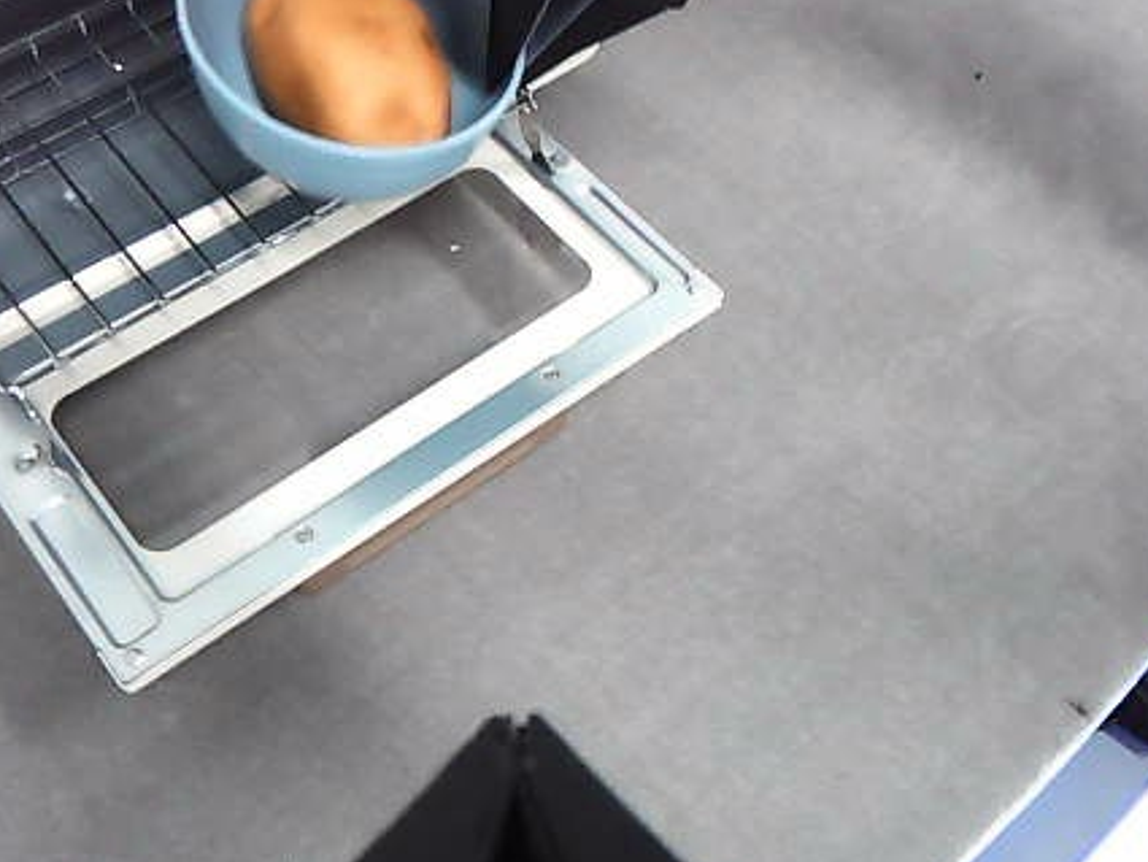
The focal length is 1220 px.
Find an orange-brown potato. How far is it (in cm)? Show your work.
Location: (347, 60)
Edge pixels: (247, 41), (436, 41)
Size in pixels = 436 - 247 = 189 px
Physical size ~ 7.1 cm
Distance = focal length * physical size / size in pixels = 1220 * 7.1 / 189 = 45.8 cm
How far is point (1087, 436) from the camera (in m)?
0.548
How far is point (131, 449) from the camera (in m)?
0.534
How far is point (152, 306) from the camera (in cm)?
51.5
